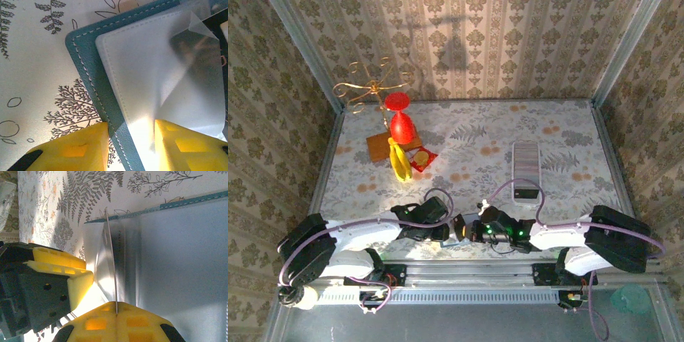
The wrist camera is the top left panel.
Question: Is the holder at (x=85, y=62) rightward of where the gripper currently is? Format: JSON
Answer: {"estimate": false}

